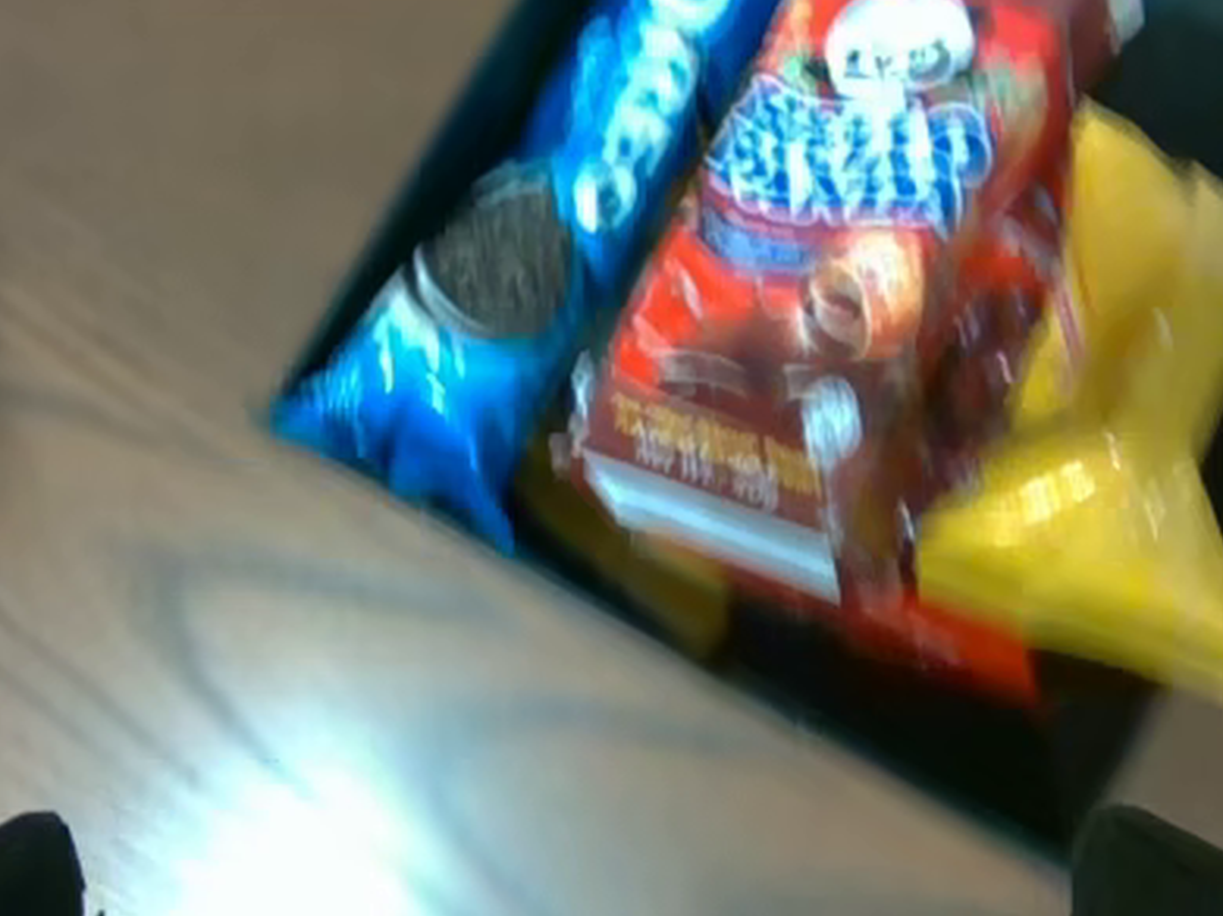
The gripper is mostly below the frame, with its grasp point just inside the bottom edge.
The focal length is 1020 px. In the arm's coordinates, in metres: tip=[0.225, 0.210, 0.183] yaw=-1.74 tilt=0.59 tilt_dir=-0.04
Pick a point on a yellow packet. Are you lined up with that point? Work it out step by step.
Yellow packet: pixel (1077, 553)
Going straight down, the gripper lands at: (623, 751)
Error right in the picture ≈ 0.085 m
Error up in the picture ≈ 0.043 m
Picture right, in the arm's axes = (cos(yaw), sin(yaw)) = (cos(-1.74), sin(-1.74)) = (-0.168, -0.986)
Picture up, in the arm's axes = (-sin(yaw), cos(yaw)) = (0.986, -0.168)
Move = error right · picture right + error up · picture up = 0.085 · (-0.168, -0.986) + 0.043 · (0.986, -0.168) = (0.028, -0.091) m
New position = tip + move = (0.225, 0.210) + (0.028, -0.091) = (0.253, 0.119) m
Distance to move = √(0.028² + (-0.091)²) = 0.095 m
Lined up (within 0.02 m)? 0.095 ≥ 0.02, so no
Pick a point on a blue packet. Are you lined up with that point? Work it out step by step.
Blue packet: pixel (421, 406)
Going straight down, the gripper lands at: (623, 751)
Error right in the picture ≈ -0.038 m
Error up in the picture ≈ 0.074 m
Picture right, in the arm's axes = (cos(yaw), sin(yaw)) = (cos(-1.74), sin(-1.74)) = (-0.168, -0.986)
Picture up, in the arm's axes = (-sin(yaw), cos(yaw)) = (0.986, -0.168)
Move = error right · picture right + error up · picture up = -0.038 · (-0.168, -0.986) + 0.074 · (0.986, -0.168) = (0.079, 0.025) m
New position = tip + move = (0.225, 0.210) + (0.079, 0.025) = (0.304, 0.235) m
Distance to move = √(0.079² + 0.025²) = 0.083 m
Lined up (within 0.02 m)? 0.083 ≥ 0.02, so no
